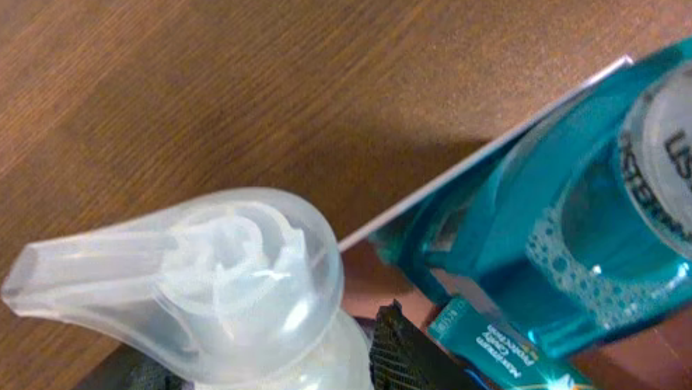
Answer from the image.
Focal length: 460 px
Want the toothpaste tube at pixel (545, 385) farther from the image centre? Push it from which side, right or left? -> left
To find the toothpaste tube at pixel (545, 385) in a copy of this photo rotated 180 degrees, should you look on the right or left? -> left
Which half of the photo could you skip when looking for the blue Listerine bottle at pixel (582, 237), left or right? -> left
